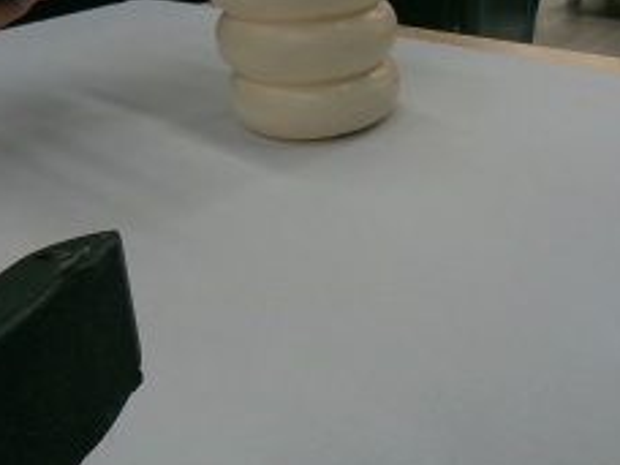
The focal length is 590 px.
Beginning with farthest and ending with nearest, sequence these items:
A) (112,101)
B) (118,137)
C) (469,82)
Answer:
(112,101) > (469,82) > (118,137)

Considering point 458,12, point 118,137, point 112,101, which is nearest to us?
point 118,137

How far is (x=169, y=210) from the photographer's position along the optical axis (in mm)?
292

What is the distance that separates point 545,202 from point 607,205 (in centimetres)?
2.7

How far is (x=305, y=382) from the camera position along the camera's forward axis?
18.7 centimetres

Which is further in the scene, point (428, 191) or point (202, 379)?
point (428, 191)

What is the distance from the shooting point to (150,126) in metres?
0.388

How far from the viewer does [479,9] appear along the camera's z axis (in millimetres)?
1600

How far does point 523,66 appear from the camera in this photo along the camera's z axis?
42.3 centimetres

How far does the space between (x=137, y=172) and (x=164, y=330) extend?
13.7cm

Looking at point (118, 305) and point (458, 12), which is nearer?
point (118, 305)

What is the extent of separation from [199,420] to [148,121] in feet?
0.846

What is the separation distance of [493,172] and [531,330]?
0.384ft

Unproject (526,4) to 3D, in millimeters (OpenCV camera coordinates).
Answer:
(729, -769, 1945)

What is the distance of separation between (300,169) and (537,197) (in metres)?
0.121

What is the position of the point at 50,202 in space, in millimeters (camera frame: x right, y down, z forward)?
(-127, -14, 313)

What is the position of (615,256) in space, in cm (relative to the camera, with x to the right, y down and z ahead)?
(12.0, 0.9, 21.9)

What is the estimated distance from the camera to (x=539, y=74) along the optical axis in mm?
405

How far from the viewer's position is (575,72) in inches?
15.83

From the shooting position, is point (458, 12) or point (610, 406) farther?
point (458, 12)

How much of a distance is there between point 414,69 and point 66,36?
1.178 feet

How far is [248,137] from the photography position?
35.7 cm

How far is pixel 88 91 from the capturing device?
1.498 ft
